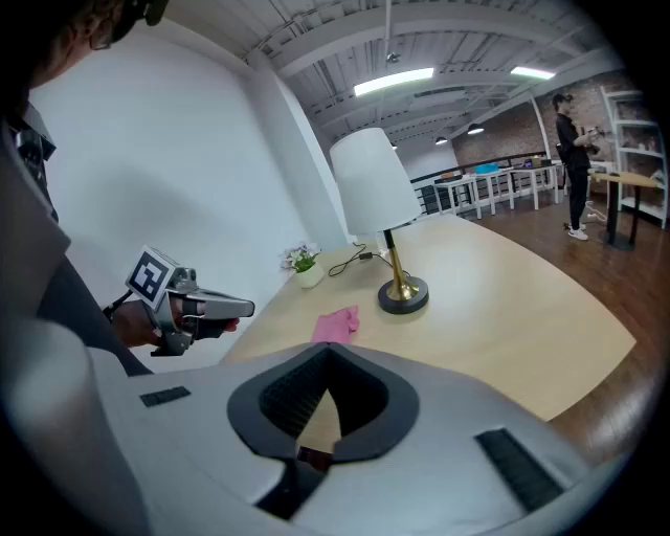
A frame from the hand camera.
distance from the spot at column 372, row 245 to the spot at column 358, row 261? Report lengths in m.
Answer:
0.178 m
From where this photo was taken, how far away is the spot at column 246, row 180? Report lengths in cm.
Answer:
That's 78.5 cm.
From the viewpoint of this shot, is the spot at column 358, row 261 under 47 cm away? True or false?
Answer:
False.
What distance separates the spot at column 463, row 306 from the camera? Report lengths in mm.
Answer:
Somewhere near 279 mm.
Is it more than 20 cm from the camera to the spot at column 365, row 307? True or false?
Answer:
True.
